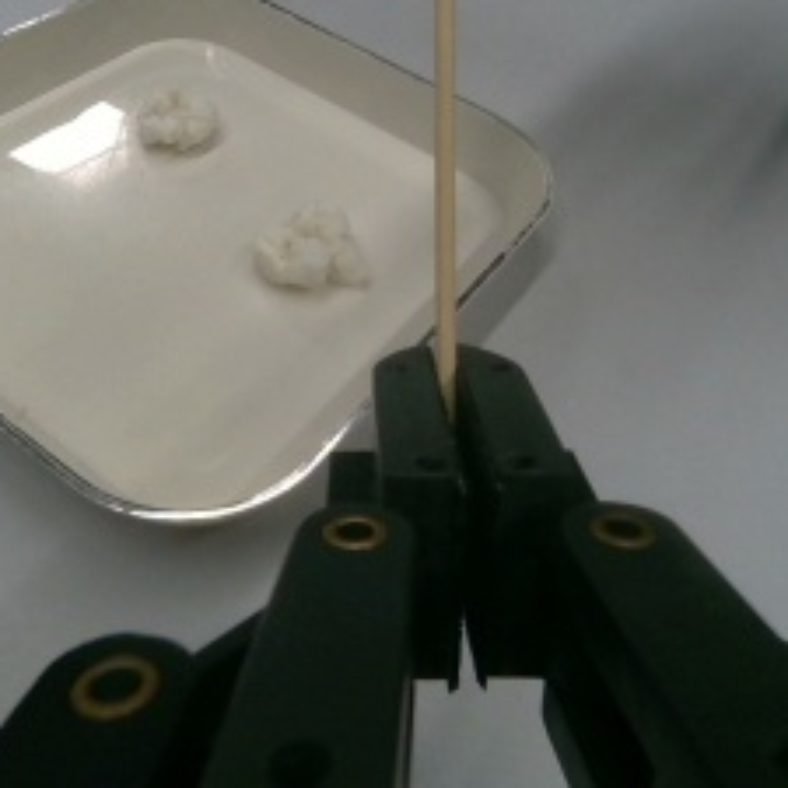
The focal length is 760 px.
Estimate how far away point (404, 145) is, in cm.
22.4
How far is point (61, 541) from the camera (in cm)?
14.2
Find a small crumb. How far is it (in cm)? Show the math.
Position in the image: (306, 257)
Edge pixels: (256, 251), (353, 243)
Size in the image = sqrt((353 - 256)^2 + (251 - 243)^2) = 97 px
Physical size: about 2.3 cm
Distance = focal length * physical size / size in the image = 760 * 2.3 / 97 = 18.0 cm
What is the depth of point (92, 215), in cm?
19.2
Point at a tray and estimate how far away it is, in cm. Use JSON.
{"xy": [54, 271], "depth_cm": 17.9}
